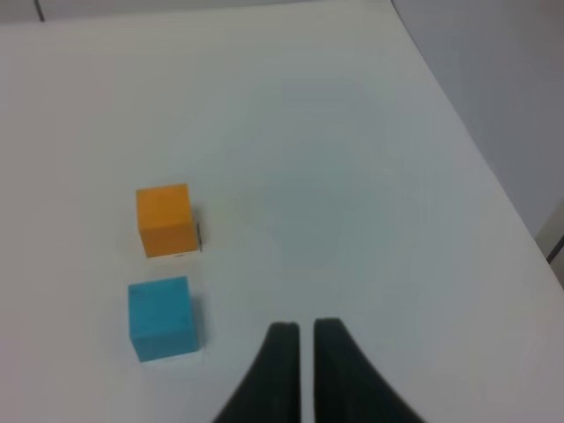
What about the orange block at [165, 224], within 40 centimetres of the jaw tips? Yep
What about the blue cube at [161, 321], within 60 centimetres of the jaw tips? Yep
